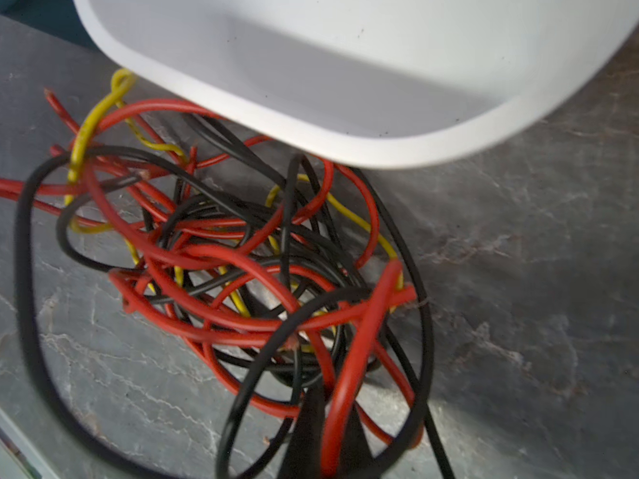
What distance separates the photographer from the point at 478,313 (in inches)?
4.88

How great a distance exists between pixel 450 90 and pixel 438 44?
0.71 inches

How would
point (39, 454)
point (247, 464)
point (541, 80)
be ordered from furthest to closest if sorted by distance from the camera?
point (39, 454) > point (247, 464) > point (541, 80)

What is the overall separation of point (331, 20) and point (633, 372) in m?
0.167

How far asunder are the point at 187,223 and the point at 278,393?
8.4 centimetres

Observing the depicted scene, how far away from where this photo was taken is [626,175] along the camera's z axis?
0.347ft

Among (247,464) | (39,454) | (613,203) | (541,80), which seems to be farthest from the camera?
(39,454)

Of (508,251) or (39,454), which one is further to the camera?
(39,454)

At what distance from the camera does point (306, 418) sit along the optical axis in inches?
3.21

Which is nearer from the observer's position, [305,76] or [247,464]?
[305,76]

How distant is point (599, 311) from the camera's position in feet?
0.363

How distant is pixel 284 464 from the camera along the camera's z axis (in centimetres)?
6.9

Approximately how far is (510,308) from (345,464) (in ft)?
0.280

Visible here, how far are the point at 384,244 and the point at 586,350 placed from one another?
0.253 feet

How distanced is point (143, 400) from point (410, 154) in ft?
0.637

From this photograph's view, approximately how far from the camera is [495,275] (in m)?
0.121

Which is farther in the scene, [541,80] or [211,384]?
[211,384]

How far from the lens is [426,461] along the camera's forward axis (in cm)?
13.3

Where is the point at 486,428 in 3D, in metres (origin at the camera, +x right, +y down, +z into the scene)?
(0.063, 0.066, 0.125)

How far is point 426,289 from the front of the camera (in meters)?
0.130

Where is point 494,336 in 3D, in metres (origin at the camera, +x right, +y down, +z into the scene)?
(0.066, 0.034, 0.122)

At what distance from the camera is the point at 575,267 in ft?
0.368

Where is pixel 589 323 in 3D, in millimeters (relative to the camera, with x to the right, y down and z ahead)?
(93, 27, 112)
